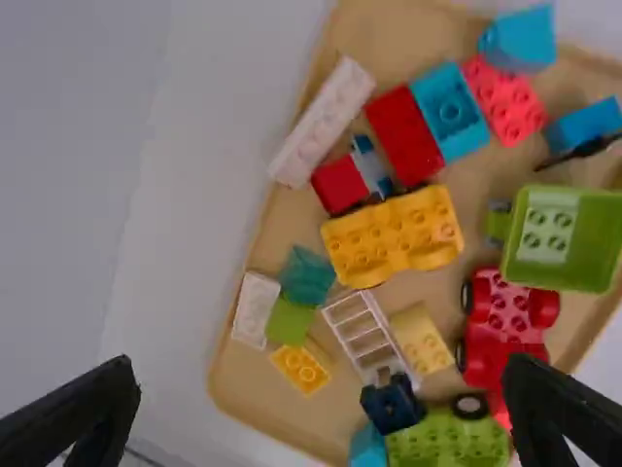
Input: Would the yellow wheeled block seen at <394, 236> survive a crop that discards everything to the right of the gripper?
Output: No.
Input: If the photo is cropped starting at the lower edge, would the green block seen at <290, 322> be removed before the white block seen at <323, 121>?
Output: Yes.
Input: If the gripper pushed the yellow wheeled block seen at <394, 236> sideways away from itself, which way would the yellow wheeled block seen at <394, 236> slide, right or left, from the camera's view?
Output: Right.
Input: Sweeping your gaze up the frame from its lower edge, which would you notice first, the green block seen at <290, 322> or the yellow wheeled block seen at <394, 236>?
Output: The green block.
